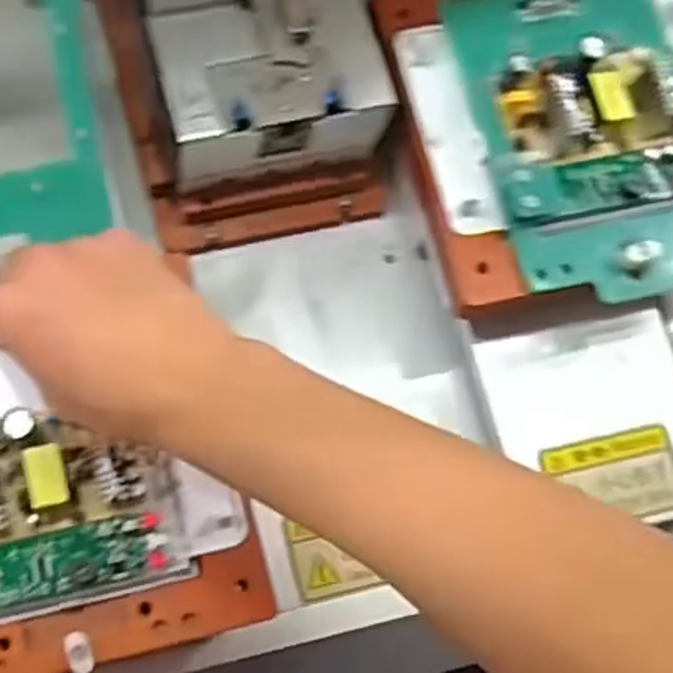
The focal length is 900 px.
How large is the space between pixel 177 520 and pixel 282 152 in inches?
8.61

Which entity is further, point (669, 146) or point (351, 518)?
point (669, 146)

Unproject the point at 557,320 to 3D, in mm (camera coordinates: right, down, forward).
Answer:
(122, -6, 533)

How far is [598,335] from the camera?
1.812 ft

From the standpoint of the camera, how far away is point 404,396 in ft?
1.783

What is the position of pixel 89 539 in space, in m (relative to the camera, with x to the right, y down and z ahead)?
(-0.119, 0.098, 0.416)

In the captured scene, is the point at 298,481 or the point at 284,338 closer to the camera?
the point at 298,481

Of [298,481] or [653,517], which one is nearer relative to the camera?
[298,481]

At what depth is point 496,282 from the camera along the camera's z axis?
1.690ft

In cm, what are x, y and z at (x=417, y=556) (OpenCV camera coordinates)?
(3.0, 8.4, 33.8)

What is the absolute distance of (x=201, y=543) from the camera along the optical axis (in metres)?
0.436

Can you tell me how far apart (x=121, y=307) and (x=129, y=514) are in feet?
0.401

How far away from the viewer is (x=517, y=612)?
32.1 cm

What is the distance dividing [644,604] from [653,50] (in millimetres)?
367

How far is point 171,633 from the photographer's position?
0.417 meters

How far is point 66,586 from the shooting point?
15.99 inches

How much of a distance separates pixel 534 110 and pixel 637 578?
1.001 ft

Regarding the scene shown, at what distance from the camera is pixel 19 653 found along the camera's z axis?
40.1 cm

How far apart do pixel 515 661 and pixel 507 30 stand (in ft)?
1.239

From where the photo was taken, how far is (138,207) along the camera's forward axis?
54.2 cm
